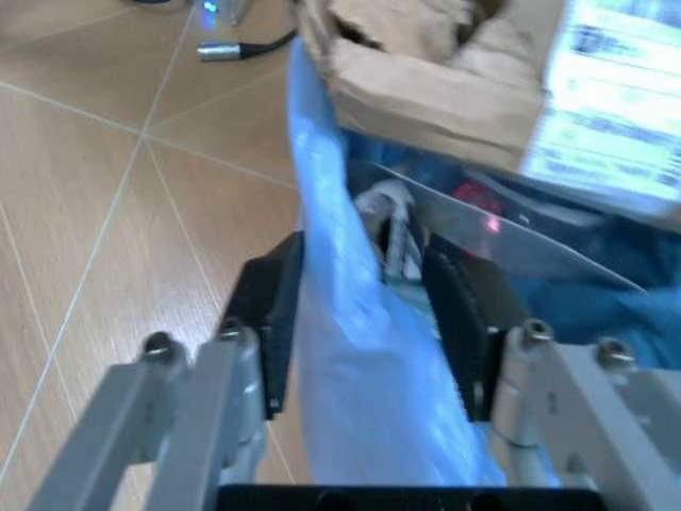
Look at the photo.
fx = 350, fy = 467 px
I need to know: is the spot at (30, 331) nearer the camera than the spot at (176, 193) is?
Yes
For this image, determine the depth of the spot at (208, 280). Give it in m.
About 0.367 m.
What's the distance to the spot at (49, 167) from the camera position? Give it in m.
About 0.363 m from the camera.
In this picture, how far from the camera is the spot at (106, 268)? Give it in m.
The camera is 0.348 m from the spot at (106, 268).
How far away from the viewer does the spot at (153, 150) sit? Give it in m.
Approximately 0.394 m.
